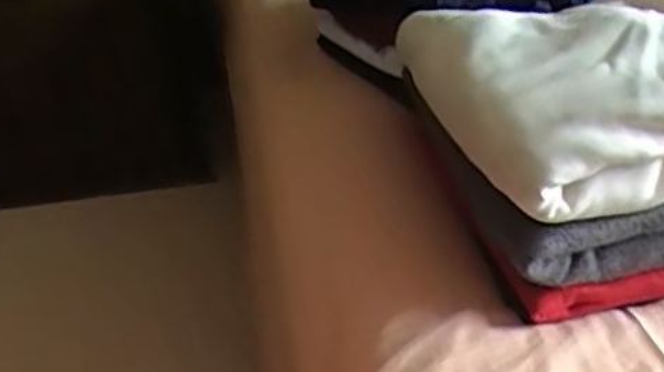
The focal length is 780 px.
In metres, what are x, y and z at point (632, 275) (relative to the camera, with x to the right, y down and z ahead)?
(0.207, 0.062, 0.519)

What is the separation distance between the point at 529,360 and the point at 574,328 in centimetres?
5.0

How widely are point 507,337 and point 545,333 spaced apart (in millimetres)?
28

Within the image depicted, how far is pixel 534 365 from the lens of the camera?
1.595 ft

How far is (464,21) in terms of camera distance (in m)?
0.58

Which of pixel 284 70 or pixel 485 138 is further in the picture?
pixel 284 70

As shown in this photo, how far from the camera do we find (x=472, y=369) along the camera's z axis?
19.16 inches

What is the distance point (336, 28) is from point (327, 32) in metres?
0.01

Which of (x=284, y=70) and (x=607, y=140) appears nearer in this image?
(x=607, y=140)

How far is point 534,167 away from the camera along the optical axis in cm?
43.9

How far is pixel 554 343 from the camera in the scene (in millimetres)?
506

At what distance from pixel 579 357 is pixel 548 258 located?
70 millimetres

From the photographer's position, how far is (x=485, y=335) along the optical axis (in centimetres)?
51.1

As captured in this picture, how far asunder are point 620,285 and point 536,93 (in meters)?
0.15

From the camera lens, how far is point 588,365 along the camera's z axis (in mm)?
488

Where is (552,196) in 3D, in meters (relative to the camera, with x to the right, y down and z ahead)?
(0.130, 0.006, 0.451)

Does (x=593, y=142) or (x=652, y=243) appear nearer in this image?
(x=593, y=142)

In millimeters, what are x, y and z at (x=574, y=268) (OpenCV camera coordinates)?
(161, 55, 504)

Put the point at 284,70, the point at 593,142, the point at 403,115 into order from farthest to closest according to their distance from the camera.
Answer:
the point at 284,70 > the point at 403,115 > the point at 593,142

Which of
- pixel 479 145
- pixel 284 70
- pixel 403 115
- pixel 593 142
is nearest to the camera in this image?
pixel 593 142

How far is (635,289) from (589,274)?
4.2 cm

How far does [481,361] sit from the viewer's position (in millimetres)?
491

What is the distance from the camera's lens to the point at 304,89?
991mm
